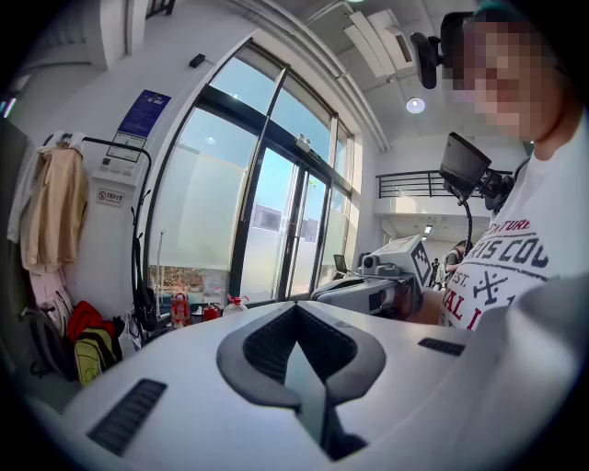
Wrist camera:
<question>What is the depth value of the point at [349, 227]? Reply in plain English.</question>
<answer>The z-distance from the camera to the point at [349, 227] is 346 cm.</answer>
<question>What distance separates the point at [356, 166] from the camera? Reply in plain English.</question>
<answer>The camera sees the point at [356, 166] at a depth of 351 cm.</answer>
<question>How far do you reckon the point at [332, 168] is from the point at [299, 106]? Reply in plain English.</question>
<answer>In the real scene, the point at [332, 168] and the point at [299, 106] are separated by 147 cm, point to point.</answer>
